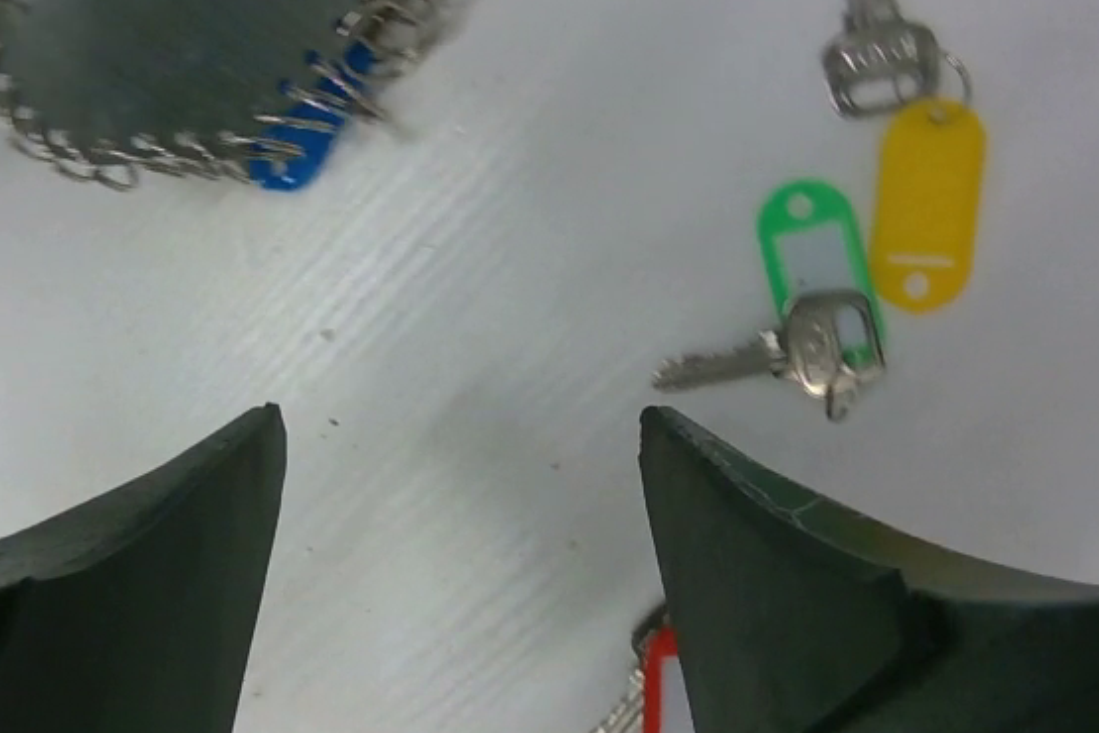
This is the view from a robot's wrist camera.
**The green tag at <808, 226> won't move. To reach it, does the silver key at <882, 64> go up or down in the image?
A: up B: down**
B

**To sit in the horizontal centre of the image, should the silver key move right or left?
A: right B: left**
B

